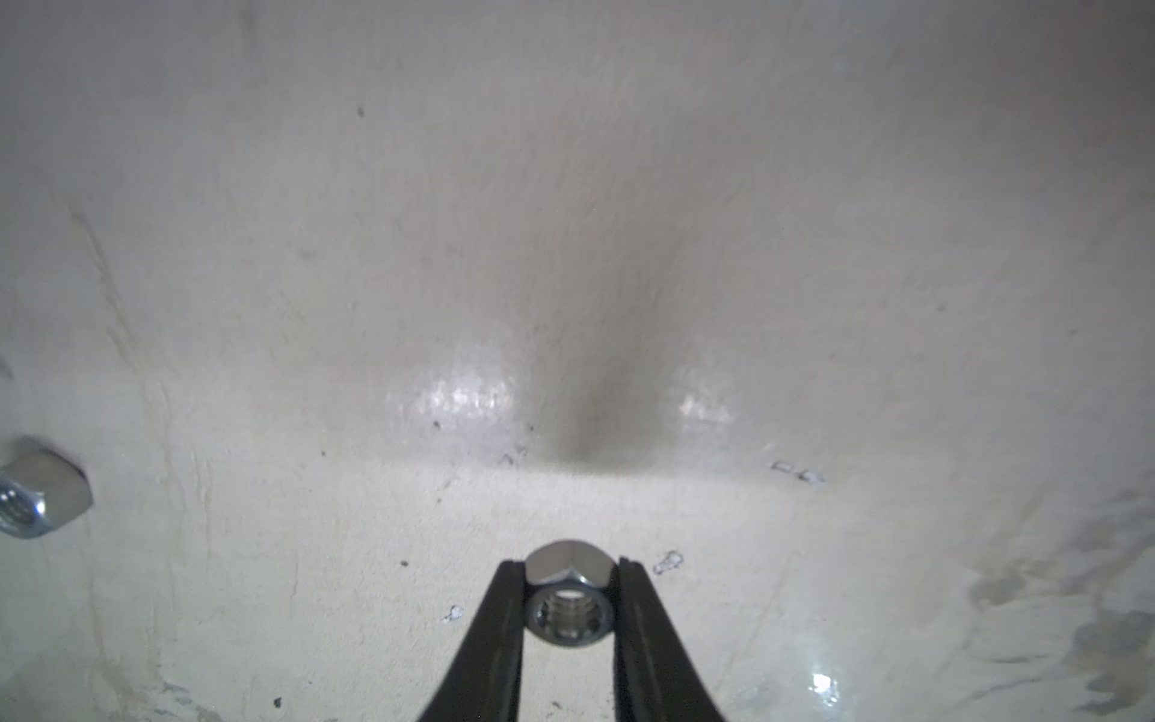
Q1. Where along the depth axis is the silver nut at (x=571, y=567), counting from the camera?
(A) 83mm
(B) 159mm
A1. A

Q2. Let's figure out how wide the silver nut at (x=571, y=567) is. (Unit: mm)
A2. 16mm

